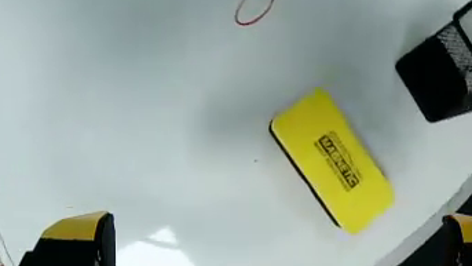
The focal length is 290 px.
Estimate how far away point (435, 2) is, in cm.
30.0
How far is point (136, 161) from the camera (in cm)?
21.1
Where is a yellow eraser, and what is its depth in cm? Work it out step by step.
Location: (313, 131)
Edge pixels: (306, 181), (361, 143)
Apparent size = √((361 − 306)² + (181 − 143)²) = 67 px
True size ≈ 5.1 cm
Depth = focal length × true size ÷ apparent size = 290 × 5.1 ÷ 67 = 22.1 cm
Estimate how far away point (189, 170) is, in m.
0.216
